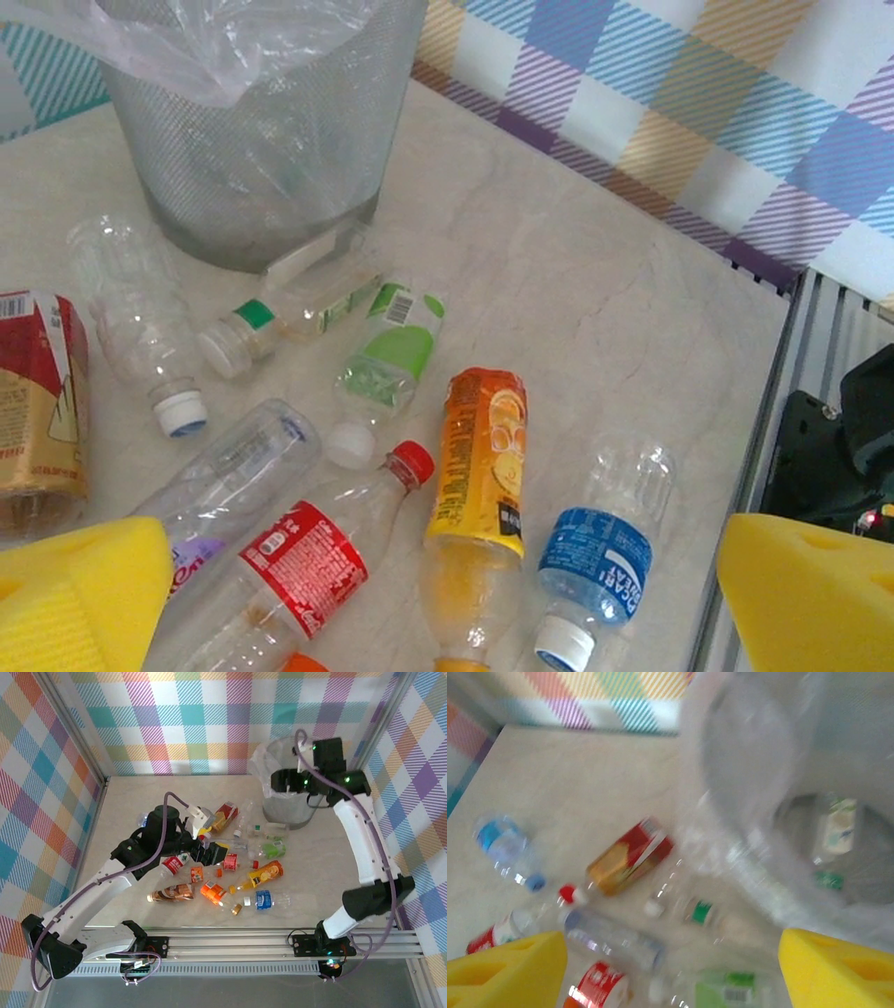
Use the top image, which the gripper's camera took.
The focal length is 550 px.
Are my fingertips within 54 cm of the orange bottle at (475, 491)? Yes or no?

yes

